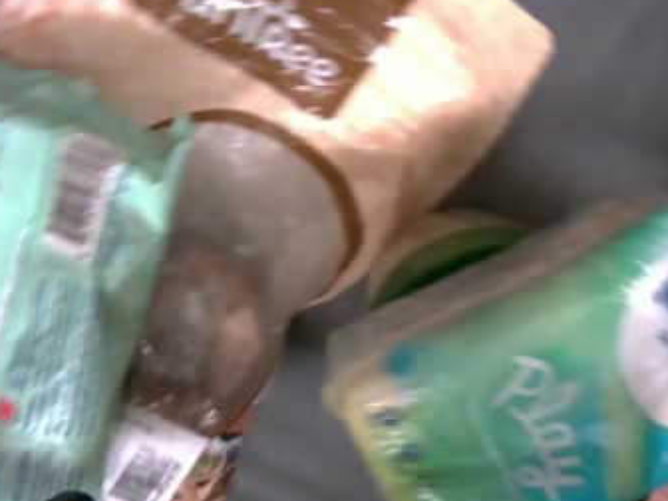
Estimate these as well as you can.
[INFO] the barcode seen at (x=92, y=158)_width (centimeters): 1.2
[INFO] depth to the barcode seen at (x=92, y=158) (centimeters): 15.0
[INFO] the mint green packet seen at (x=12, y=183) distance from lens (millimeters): 151
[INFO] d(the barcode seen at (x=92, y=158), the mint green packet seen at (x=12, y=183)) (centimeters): 2.0
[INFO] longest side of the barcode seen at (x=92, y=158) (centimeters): 2.8
